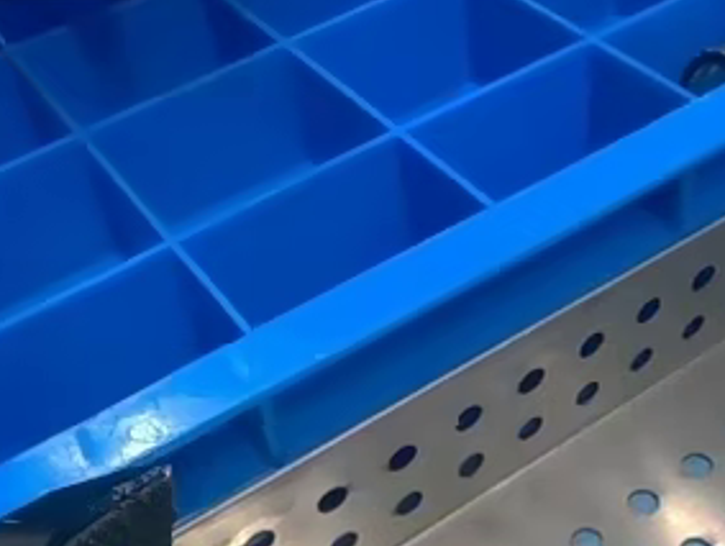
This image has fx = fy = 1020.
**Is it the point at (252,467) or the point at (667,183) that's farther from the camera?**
The point at (667,183)

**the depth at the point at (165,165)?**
269 mm

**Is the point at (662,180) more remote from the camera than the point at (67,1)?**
No

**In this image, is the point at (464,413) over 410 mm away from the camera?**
No

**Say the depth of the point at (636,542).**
204 mm

